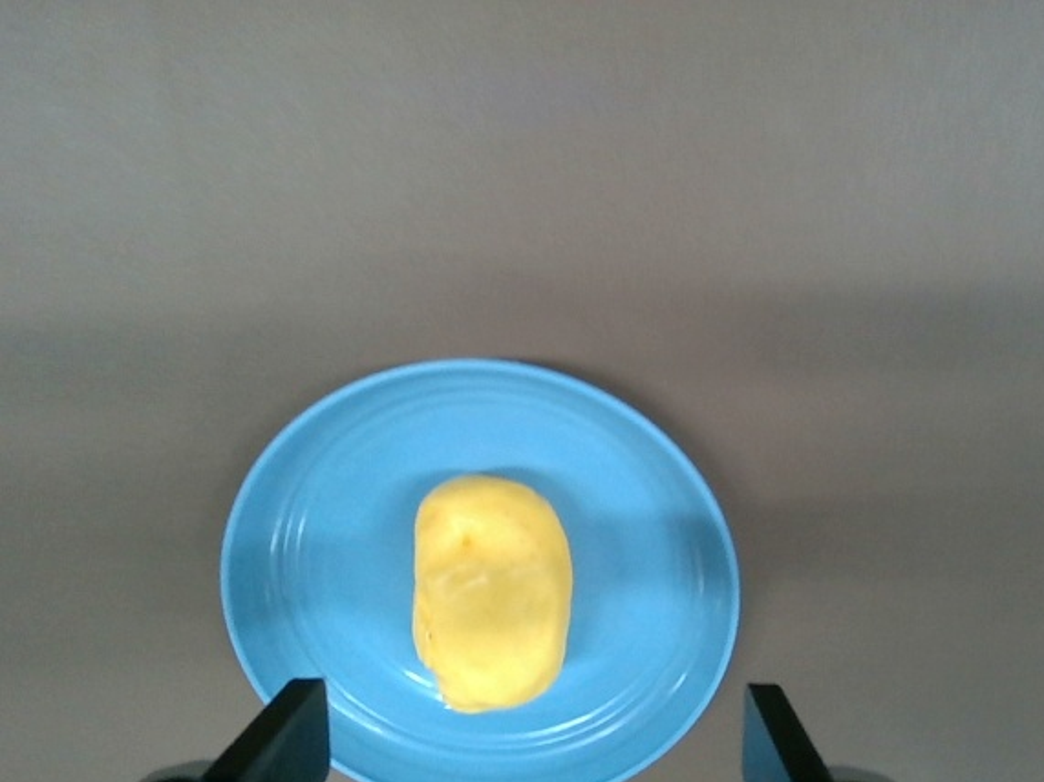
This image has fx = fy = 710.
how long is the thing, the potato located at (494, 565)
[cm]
about 8.3 cm
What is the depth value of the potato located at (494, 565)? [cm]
about 24.1 cm
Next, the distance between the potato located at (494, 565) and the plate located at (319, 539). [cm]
about 8.4 cm
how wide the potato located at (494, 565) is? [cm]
about 5.5 cm
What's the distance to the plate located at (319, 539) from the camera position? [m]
about 0.279 m
